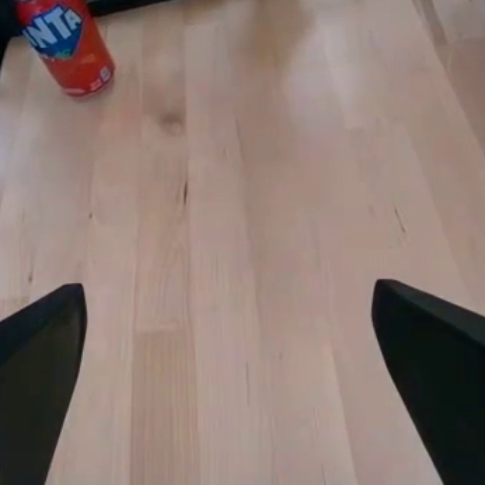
Robot, how far forward along the tool axis is the red can from your fingertips?

0.36 m.

Sideways adjustment for the red can?

0.13 m left.

Looking at the wrist camera feed, what's the up/down separation between the red can and the gripper's pointing line?

0.08 m up.

